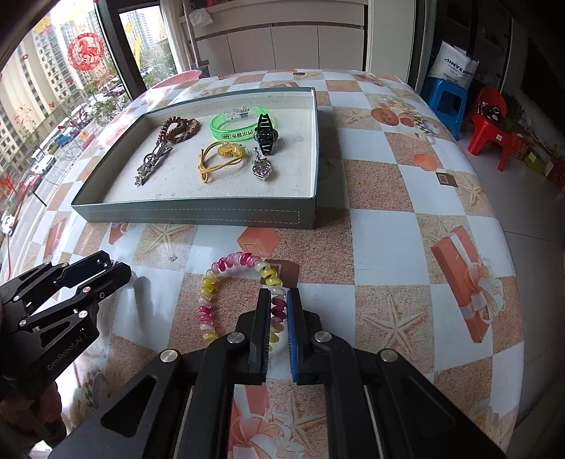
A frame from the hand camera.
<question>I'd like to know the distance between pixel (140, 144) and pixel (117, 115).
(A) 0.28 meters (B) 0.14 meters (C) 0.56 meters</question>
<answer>A</answer>
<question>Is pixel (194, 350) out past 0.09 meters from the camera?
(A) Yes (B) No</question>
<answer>A</answer>
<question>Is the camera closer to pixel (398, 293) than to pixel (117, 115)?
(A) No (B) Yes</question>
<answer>B</answer>
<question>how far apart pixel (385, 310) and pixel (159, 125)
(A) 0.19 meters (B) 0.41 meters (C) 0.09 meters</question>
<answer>B</answer>
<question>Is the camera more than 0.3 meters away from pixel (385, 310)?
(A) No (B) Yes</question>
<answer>A</answer>
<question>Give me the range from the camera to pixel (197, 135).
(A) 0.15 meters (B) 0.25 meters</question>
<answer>B</answer>
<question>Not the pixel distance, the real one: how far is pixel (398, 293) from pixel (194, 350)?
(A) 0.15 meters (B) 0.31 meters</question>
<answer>A</answer>
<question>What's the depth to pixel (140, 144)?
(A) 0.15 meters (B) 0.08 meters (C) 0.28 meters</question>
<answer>C</answer>
